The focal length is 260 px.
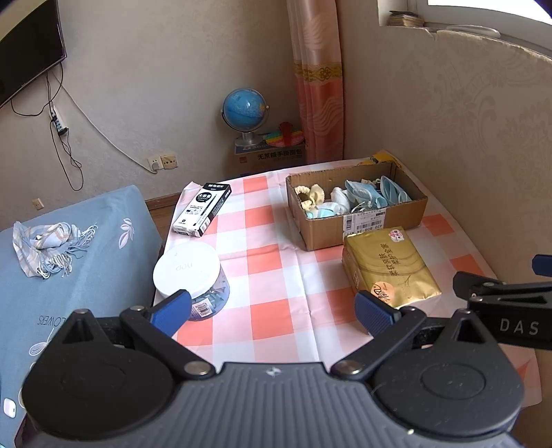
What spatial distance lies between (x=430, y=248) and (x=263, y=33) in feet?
4.023

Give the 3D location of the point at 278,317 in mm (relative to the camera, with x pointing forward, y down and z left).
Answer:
(349, 120, -8)

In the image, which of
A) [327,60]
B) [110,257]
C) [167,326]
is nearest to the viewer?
[167,326]

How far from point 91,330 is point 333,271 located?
363mm

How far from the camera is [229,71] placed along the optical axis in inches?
43.78

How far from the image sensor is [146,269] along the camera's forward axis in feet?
3.011

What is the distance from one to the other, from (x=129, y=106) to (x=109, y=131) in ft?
0.670

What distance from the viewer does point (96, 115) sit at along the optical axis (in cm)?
109.7

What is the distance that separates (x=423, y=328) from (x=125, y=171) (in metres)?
1.671

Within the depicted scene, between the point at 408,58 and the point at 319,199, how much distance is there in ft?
1.380

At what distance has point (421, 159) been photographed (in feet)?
1.722

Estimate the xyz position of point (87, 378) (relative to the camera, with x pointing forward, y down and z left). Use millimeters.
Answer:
(45, 38, 48)

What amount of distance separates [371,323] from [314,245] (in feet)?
1.028

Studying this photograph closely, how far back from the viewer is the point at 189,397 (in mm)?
48

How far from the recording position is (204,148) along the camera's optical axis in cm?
137.2

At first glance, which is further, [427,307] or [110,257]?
[110,257]

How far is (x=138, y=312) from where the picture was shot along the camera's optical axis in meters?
0.086

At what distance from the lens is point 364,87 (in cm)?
71.5

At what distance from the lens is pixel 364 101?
75.1 centimetres

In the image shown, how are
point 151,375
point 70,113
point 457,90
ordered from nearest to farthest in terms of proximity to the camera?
1. point 151,375
2. point 457,90
3. point 70,113

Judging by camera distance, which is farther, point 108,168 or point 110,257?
point 108,168

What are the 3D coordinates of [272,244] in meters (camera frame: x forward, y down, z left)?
(0.456, 0.022, 0.003)

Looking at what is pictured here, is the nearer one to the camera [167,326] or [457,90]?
[167,326]
